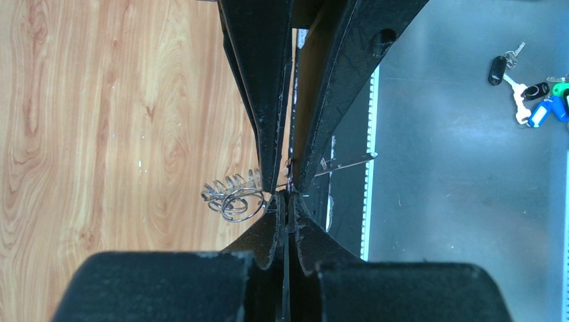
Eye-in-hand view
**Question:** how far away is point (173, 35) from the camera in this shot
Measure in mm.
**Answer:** 420

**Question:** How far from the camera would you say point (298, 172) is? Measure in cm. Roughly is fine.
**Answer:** 13

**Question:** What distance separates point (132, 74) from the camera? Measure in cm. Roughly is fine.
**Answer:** 41

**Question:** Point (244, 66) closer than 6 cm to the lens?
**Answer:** No

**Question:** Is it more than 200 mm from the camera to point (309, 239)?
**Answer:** No

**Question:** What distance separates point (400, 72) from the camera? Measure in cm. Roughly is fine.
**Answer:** 45

